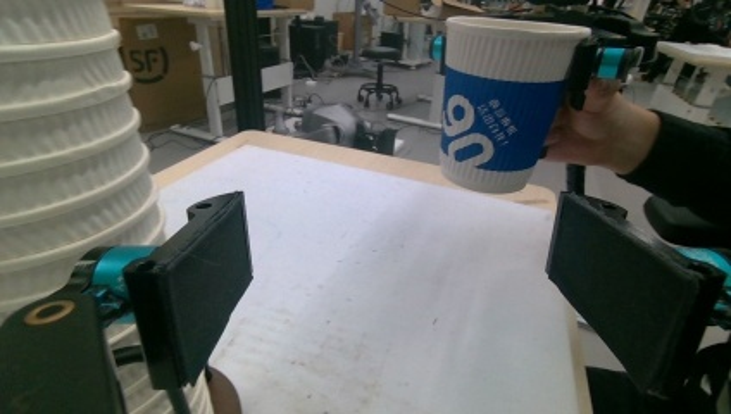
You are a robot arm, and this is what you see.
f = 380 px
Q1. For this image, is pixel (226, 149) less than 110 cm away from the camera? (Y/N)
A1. Y

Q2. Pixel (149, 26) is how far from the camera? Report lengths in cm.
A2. About 212.0 cm.

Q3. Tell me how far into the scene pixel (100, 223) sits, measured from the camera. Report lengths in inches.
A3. That's 4.9 in.

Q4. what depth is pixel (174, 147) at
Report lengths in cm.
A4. Around 217.9 cm.

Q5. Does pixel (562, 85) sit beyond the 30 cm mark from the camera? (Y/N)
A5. N

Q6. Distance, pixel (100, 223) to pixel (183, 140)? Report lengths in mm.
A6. 2408 mm or so.

